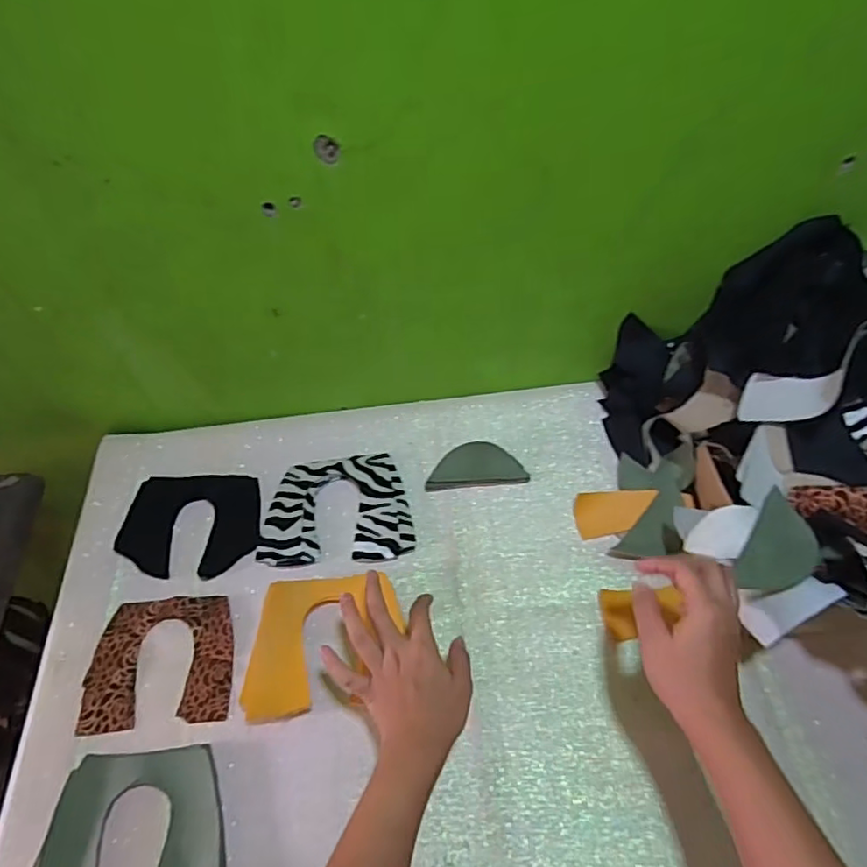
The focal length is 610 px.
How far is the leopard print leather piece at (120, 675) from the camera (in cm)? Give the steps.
Opposite edges: (82, 682), (232, 682)
Real span ≈ 14.8 cm
Apparent span = 232 − 82 = 150 px
Depth = focal length × real span ÷ apparent span = 610 × 14.8 ÷ 150 = 60.2 cm
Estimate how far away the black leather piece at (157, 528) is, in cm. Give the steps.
Opposite edges: (116, 535), (260, 534)
Real span ≈ 16.1 cm
Apparent span = √((260 − 116)² + (535 − 534)²) = 144 px
Depth = focal length × real span ÷ apparent span = 610 × 16.1 ÷ 144 = 68.2 cm
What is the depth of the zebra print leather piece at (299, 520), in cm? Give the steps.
Opposite edges: (261, 526), (414, 526)
Real span ≈ 16.9 cm
Apparent span = 414 − 261 = 153 px
Depth = focal length × real span ÷ apparent span = 610 × 16.9 ÷ 153 = 67.4 cm
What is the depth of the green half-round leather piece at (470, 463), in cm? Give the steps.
Opposite edges: (425, 485), (530, 475)
Real span ≈ 12.1 cm
Apparent span = √((530 − 425)² + (485 − 475)²) = 105 px
Depth = focal length × real span ÷ apparent span = 610 × 12.1 ÷ 105 = 70.3 cm
